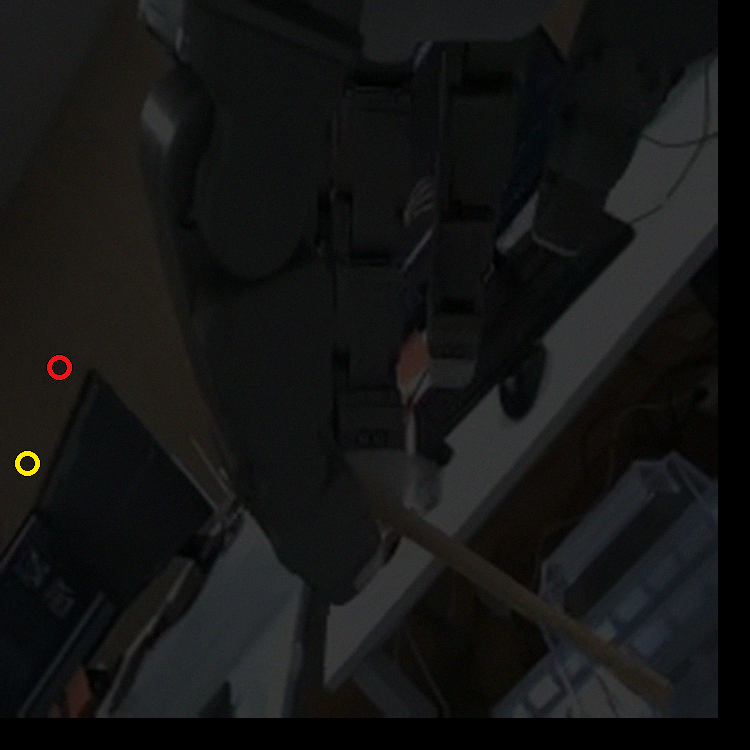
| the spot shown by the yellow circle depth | 9 feet |
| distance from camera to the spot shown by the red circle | 9 feet |
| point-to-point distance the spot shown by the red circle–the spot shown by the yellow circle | 2 feet |
